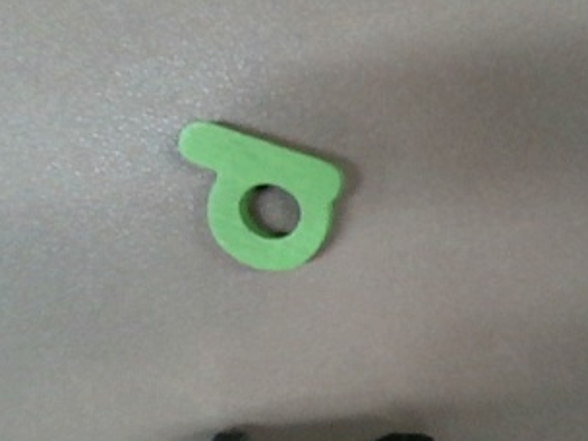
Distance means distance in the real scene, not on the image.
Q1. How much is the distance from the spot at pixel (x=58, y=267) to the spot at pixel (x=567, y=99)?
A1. 0.109 metres.

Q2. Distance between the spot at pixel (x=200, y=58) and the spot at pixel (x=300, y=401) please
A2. 0.073 metres.

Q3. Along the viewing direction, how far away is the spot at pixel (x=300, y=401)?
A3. 0.157 metres.

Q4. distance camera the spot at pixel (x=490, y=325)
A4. 0.149 metres.

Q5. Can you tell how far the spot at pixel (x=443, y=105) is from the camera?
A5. 0.145 metres.

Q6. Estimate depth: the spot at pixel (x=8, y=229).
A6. 0.162 metres.

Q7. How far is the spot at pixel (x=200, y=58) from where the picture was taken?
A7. 0.151 metres.

